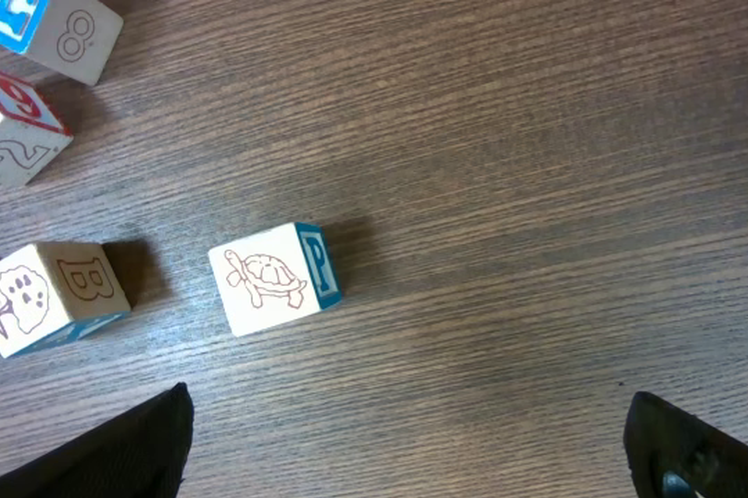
In the wrist cam, what up/down offset separates the end effector's pointing axis from the turtle cube at (272, 265), in inches?
Answer:
up 0.3 inches
how much to nudge the hand left or right for the turtle cube at (272, 265)
[inches]
Answer:
left 1.7 inches
Identify whether the end effector should move up or down in the wrist image to point at the red-numbered cube at (20, 133).
Answer:
up
Distance of the cream cube at (47, 293) from the lens, in inches?
Answer:
5.9 inches
How far left/right must the TCP travel to sit in line with the red-numbered cube at (20, 133), in inches?
Answer:
left 5.6 inches
